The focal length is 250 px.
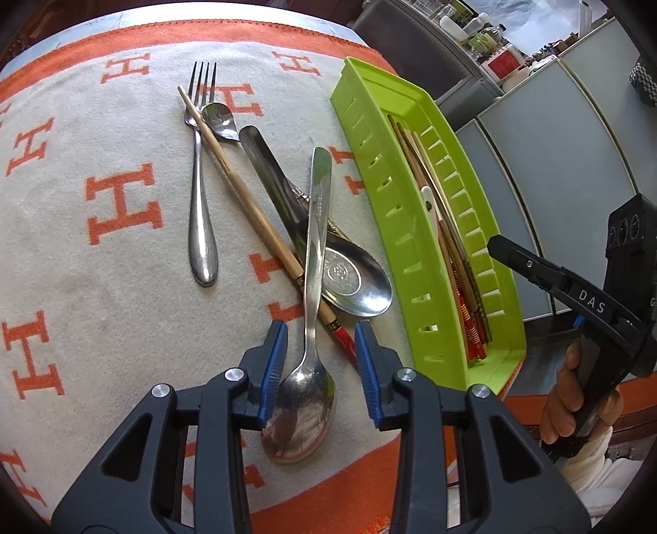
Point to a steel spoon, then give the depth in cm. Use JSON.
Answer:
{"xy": [316, 247], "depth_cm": 14.0}

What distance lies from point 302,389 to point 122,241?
118mm

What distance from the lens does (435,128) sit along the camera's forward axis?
230 millimetres

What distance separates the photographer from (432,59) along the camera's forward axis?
530 millimetres

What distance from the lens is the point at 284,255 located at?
136mm

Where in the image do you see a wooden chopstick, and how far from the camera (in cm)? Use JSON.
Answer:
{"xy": [246, 206], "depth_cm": 13.6}

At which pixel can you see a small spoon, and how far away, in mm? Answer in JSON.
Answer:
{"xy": [222, 119], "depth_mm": 143}

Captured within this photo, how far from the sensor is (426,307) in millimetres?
147

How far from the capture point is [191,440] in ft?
0.289

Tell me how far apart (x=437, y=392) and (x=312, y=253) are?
0.095 metres

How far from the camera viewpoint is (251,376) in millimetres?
75

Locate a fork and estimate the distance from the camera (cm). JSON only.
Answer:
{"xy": [201, 230], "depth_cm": 12.3}

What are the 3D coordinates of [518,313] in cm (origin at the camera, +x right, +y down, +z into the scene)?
(17.9, 5.1, 17.5)

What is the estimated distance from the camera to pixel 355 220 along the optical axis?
0.175 meters

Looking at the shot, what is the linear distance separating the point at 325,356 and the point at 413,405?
78mm

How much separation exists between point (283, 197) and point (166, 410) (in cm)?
11.6

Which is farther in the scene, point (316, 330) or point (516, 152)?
point (516, 152)

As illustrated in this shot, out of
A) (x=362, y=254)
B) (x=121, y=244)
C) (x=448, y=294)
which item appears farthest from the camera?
(x=362, y=254)

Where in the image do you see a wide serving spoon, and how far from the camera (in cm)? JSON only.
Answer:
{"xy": [353, 279], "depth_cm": 15.2}

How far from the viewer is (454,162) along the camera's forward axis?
219 mm

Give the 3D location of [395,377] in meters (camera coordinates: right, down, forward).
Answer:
(0.024, 0.040, 0.075)

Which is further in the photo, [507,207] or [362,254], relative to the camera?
[507,207]
